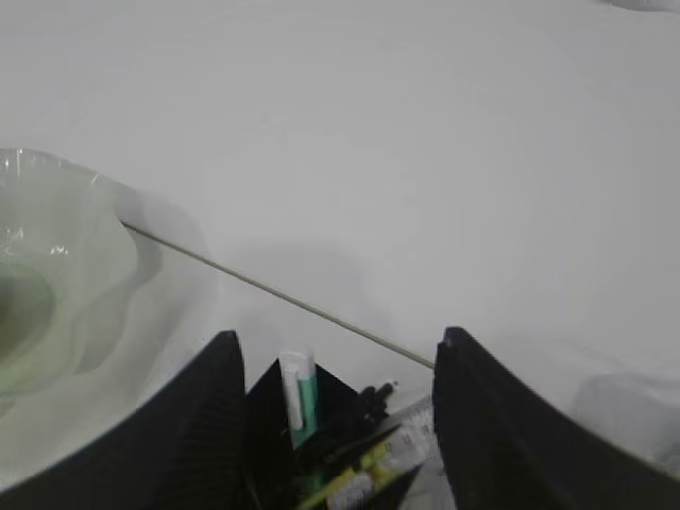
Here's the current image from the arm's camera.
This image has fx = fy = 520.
Can you confirm the jaws are lined up with the white-green knife at (299, 392) to within 4 cm? Answer yes or no. No
Still short of the white-green knife at (299, 392) after the jaws advance 3 cm straight ahead? Answer yes or no. Yes
